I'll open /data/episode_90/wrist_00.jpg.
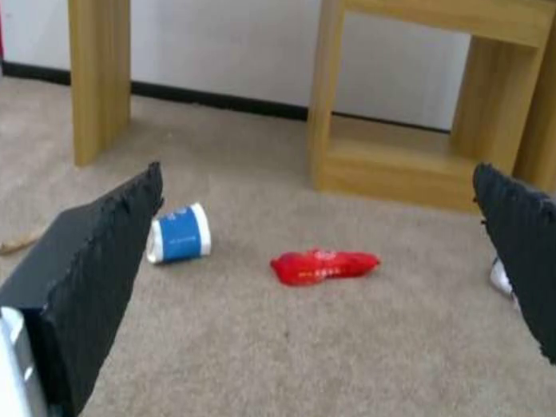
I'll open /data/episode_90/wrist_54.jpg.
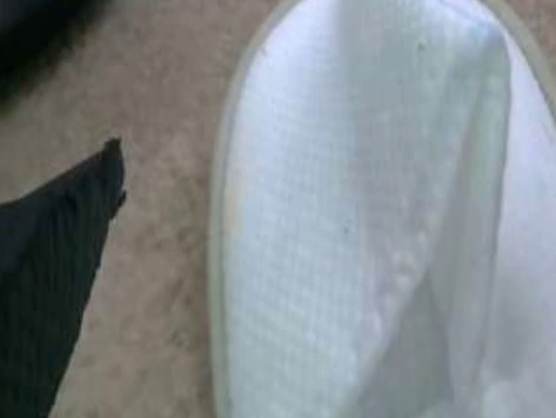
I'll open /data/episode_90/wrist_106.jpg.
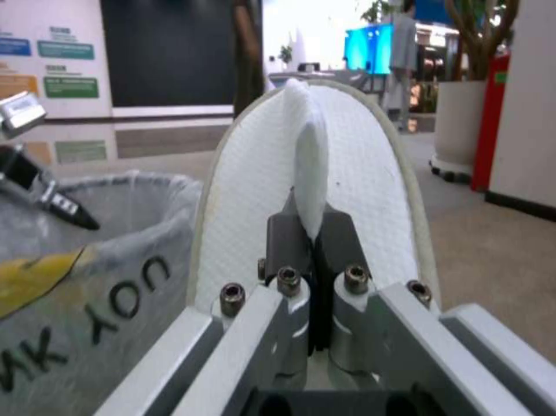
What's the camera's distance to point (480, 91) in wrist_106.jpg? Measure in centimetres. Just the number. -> 157.4
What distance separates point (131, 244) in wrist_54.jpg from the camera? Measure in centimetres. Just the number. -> 18.5
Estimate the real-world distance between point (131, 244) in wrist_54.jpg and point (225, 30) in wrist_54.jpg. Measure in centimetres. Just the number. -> 8.2
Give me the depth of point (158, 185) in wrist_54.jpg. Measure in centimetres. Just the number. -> 19.6
